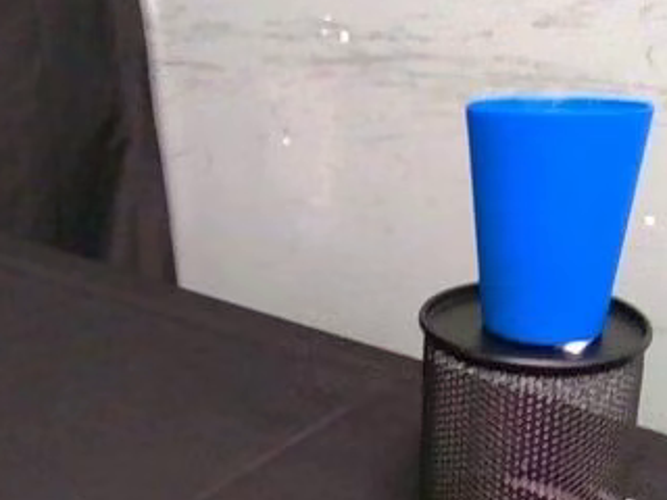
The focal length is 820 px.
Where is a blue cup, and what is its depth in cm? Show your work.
Position in the image: (557, 163)
Edge pixels: (476, 220), (626, 220)
Span in pixels = 626 - 476 = 150 px
Actual span ~ 4.9 cm
Distance = focal length * actual span / span in pixels = 820 * 4.9 / 150 = 26.8 cm
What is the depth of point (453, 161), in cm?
77.7
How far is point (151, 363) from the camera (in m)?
0.519
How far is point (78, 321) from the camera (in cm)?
59.6
